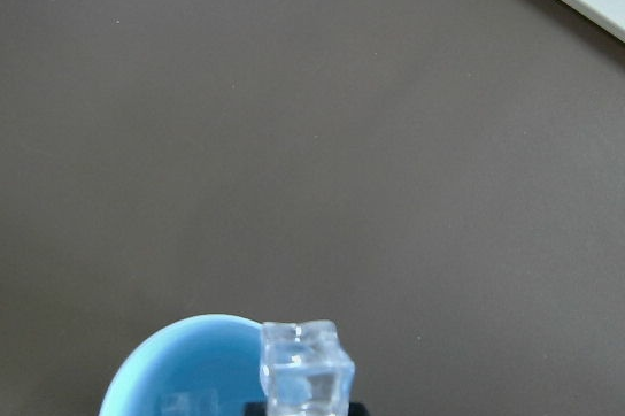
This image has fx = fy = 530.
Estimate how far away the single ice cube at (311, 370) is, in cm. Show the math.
Physical size ≈ 2.5 cm
Edge pixels: (260, 370), (354, 370)
Size in the image = 354 - 260 = 94 px
Distance from the camera = focal length * physical size / size in the image = 530 * 2.5 / 94 = 14.1 cm
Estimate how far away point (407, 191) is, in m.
0.294
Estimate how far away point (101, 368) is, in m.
0.255
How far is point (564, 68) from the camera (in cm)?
32.8
